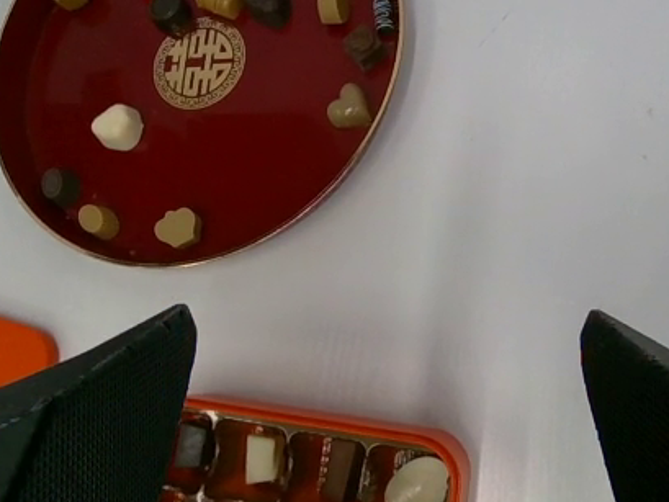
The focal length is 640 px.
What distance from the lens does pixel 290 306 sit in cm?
40.4

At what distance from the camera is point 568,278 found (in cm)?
35.8

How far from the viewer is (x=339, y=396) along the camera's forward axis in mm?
384

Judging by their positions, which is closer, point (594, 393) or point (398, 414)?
point (594, 393)

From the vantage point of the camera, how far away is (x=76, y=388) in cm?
9.8

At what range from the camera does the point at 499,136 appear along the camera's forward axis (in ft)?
1.268

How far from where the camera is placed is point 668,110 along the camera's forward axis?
14.16 inches

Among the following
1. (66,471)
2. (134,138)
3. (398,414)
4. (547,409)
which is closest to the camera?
(66,471)

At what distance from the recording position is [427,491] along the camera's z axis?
0.334 meters

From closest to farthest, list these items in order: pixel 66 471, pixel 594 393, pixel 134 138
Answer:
1. pixel 66 471
2. pixel 594 393
3. pixel 134 138

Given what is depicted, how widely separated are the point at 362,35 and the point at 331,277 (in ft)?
0.511

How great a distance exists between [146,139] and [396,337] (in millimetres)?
224

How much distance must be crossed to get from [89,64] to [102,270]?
15.6 centimetres

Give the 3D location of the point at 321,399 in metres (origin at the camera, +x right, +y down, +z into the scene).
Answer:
(-0.007, 0.089, 0.387)

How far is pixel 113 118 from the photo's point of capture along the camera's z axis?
44.7 cm

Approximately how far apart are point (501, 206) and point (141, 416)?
0.971 ft

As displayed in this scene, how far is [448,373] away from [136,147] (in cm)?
26.4

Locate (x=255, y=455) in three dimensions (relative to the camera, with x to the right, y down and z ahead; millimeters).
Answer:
(-43, 113, 361)

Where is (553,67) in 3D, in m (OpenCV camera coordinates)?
(0.136, -0.114, 0.385)

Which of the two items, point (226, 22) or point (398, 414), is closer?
point (398, 414)

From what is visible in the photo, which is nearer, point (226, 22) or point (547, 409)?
point (547, 409)

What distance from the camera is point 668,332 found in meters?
0.336

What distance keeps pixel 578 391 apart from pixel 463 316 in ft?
0.250
